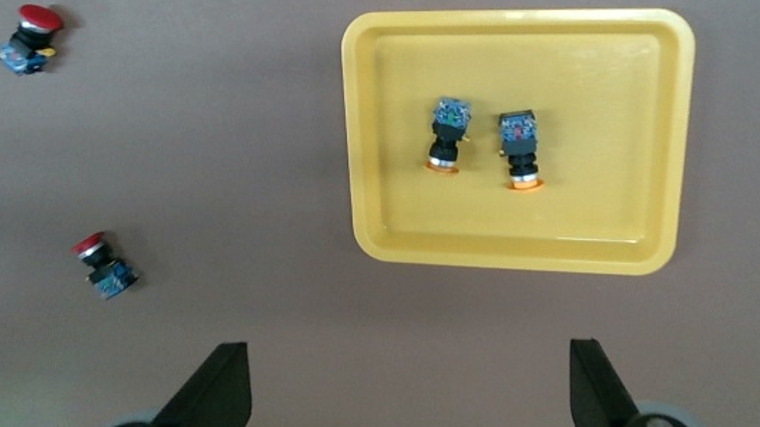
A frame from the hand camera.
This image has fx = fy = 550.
I need the distance from the fingertips to the yellow tray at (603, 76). [millimeters] Roughly is fine. ~428 mm
